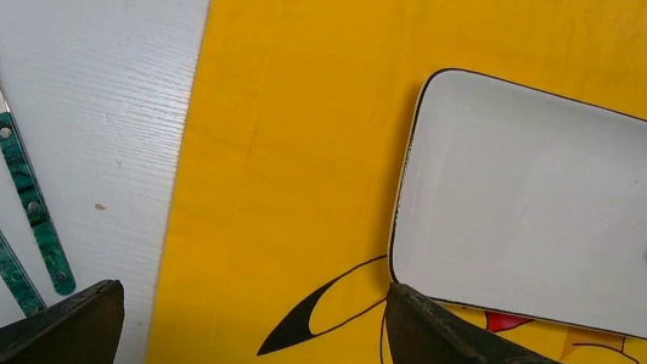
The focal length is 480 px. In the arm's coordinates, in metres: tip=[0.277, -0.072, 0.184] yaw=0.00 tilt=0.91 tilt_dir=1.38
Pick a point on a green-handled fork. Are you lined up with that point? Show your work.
Green-handled fork: at (5, 150)
Where the gripper would land if lowered vertically: (202, 265)
Gap right in the image ≈ -0.118 m
Gap up in the image ≈ 0.070 m
Image right, in the arm's axes = (cos(yaw), sin(yaw)) = (cos(0.00), sin(0.00)) = (1.000, 0.000)
Image up, in the arm's axes = (-sin(yaw), cos(yaw)) = (0.000, 1.000)
Move = gap right × image right + gap up × image up = -0.118 × (1.000, 0.000) + 0.070 × (0.000, 1.000) = (-0.118, 0.070) m
Target = tip + move = (0.277, -0.072) + (-0.118, 0.070) = (0.159, -0.002) m
Distance to move = √((-0.118)² + 0.070²) = 0.137 m
Lined up (within 0.02 m)? 0.137 ≥ 0.02, so no
